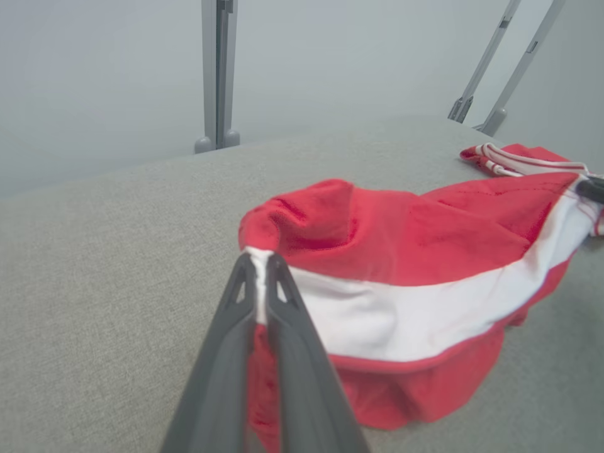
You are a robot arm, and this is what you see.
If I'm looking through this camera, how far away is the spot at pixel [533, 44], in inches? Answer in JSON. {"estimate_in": 41.6}
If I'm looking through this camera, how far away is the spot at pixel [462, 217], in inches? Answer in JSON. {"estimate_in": 7.9}
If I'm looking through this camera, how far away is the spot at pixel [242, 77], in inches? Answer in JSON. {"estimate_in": 26.2}
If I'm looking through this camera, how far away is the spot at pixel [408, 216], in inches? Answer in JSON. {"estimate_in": 7.8}
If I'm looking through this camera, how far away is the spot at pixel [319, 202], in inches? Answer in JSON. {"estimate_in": 4.6}
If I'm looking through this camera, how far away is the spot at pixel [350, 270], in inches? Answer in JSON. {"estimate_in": 5.0}
